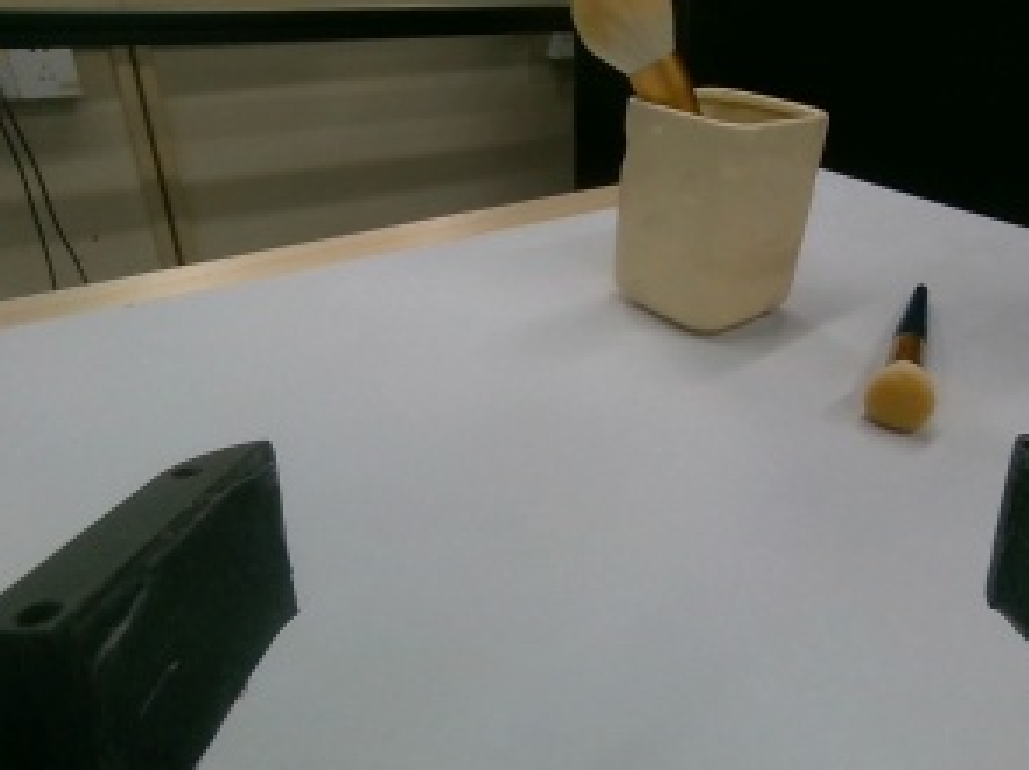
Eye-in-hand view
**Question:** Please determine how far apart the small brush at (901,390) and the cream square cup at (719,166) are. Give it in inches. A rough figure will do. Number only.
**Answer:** 5

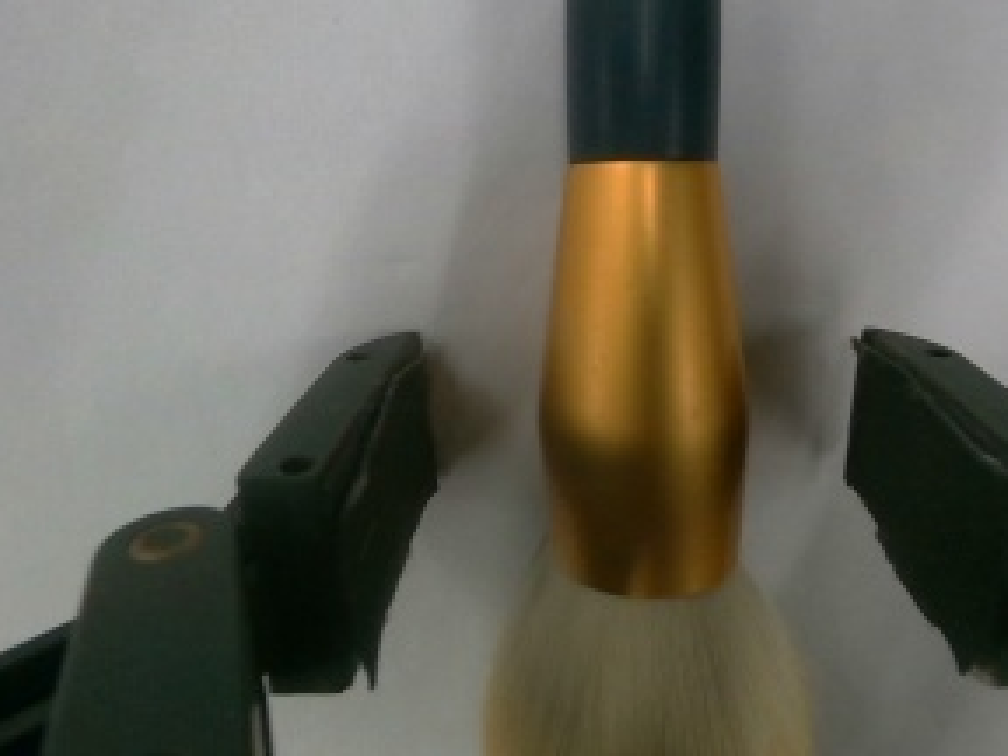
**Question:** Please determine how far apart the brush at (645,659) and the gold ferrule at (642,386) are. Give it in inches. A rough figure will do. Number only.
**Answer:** 1

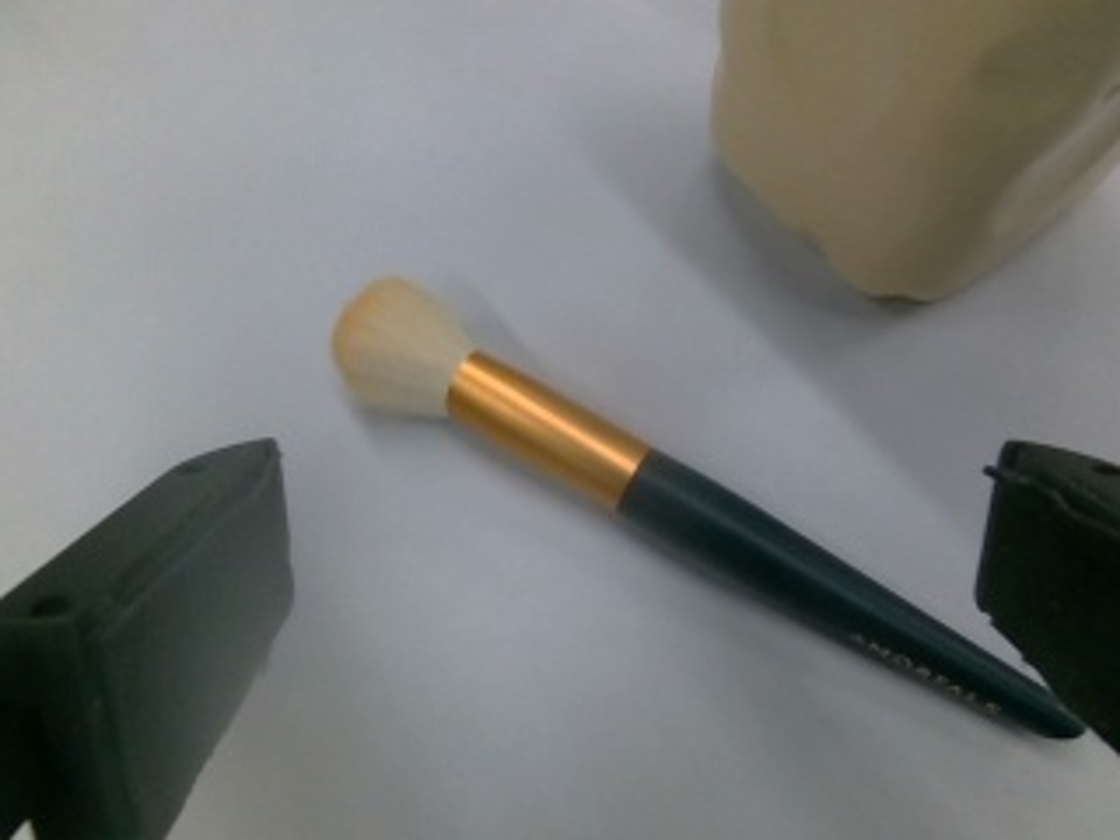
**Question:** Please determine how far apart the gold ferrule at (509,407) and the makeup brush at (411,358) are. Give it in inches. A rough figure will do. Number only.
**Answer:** 1

